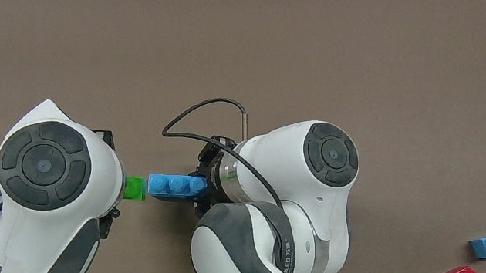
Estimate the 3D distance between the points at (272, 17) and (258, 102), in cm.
15.1
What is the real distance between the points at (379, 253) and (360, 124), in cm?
21.5
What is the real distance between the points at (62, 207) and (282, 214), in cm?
24.2
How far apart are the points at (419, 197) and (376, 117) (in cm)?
14.9
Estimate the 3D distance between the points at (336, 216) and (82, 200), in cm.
27.3
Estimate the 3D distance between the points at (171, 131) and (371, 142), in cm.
33.1
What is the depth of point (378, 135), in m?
0.875
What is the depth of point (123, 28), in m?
0.893
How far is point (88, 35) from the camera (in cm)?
89.1
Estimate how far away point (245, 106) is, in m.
0.879
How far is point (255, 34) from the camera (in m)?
0.893
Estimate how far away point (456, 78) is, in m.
0.883
